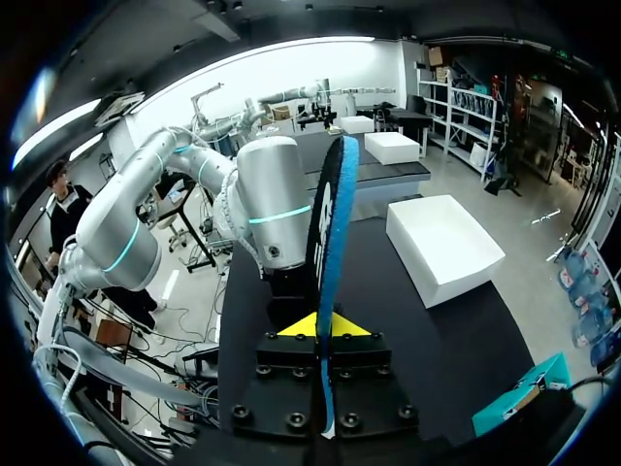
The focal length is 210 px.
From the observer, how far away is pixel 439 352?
444mm

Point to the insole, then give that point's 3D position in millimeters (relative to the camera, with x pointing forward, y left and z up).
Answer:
(331, 252), at (82, -3, -6)

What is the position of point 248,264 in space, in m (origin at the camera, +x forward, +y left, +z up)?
(0.792, 0.313, -0.105)

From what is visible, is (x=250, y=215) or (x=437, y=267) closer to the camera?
(x=250, y=215)

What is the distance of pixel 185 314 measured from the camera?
1476mm

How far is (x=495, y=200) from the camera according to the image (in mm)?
2129

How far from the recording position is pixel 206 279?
1.764 metres

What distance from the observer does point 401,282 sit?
0.640m

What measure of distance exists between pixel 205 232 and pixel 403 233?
1806 millimetres

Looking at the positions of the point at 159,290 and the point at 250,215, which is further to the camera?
the point at 159,290

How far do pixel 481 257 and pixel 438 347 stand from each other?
29.8cm

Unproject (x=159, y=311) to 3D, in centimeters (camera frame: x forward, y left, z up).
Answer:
(150.3, 172.4, -75.2)

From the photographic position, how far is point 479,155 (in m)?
2.440

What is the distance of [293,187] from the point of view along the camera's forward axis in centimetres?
27.5

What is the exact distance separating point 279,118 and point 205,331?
4.019m

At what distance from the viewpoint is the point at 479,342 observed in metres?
0.425

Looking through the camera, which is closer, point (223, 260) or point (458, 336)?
point (458, 336)

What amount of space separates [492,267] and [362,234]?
0.529m
